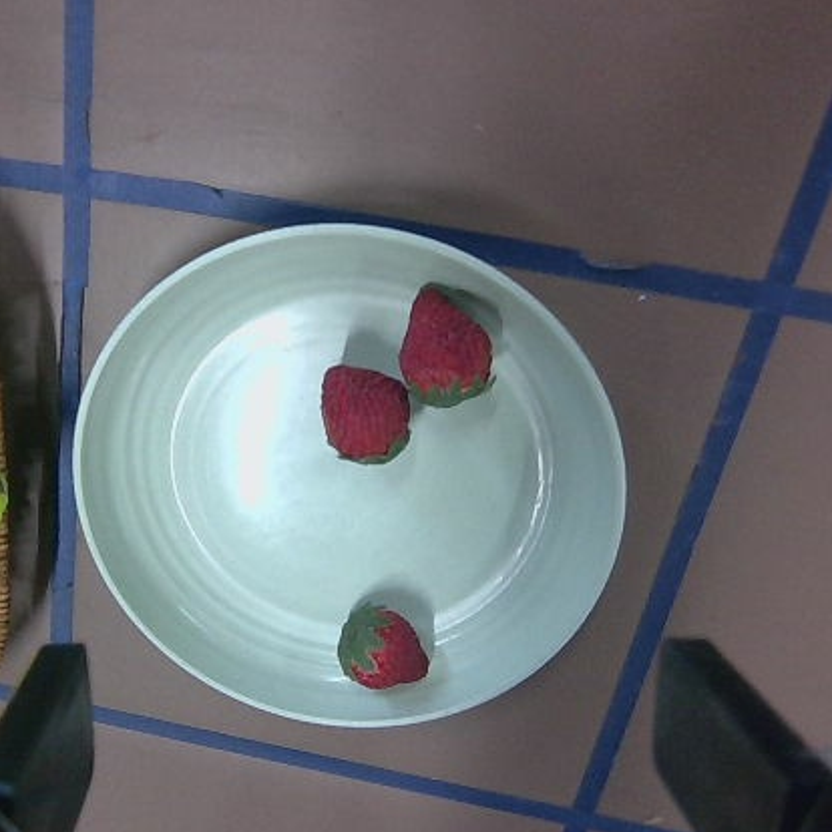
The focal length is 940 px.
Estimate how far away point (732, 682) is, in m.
0.12
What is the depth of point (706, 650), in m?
0.14
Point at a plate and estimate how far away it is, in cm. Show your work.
Position in the image: (236, 537)
Endpoints: (75, 476), (624, 476)
Size in the image = 624 − 75 = 549 px
True size ≈ 19.4 cm
Depth = focal length × true size / size in the image = 940 × 19.4 / 549 = 33.2 cm
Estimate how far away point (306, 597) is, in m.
0.37
